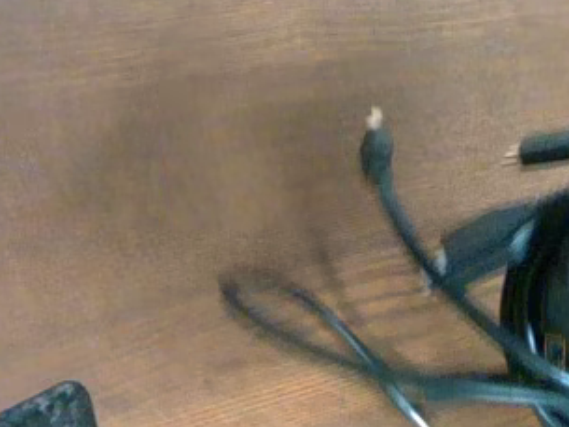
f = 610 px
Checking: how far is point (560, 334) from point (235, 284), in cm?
18.4 centimetres.
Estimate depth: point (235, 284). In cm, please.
32.4 centimetres.
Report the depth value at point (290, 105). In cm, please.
36.3 centimetres.
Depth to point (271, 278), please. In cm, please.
32.6 centimetres.
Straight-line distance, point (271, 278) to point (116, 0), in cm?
19.1 centimetres.
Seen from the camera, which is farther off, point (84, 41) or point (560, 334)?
Point (84, 41).
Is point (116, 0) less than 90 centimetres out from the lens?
Yes.
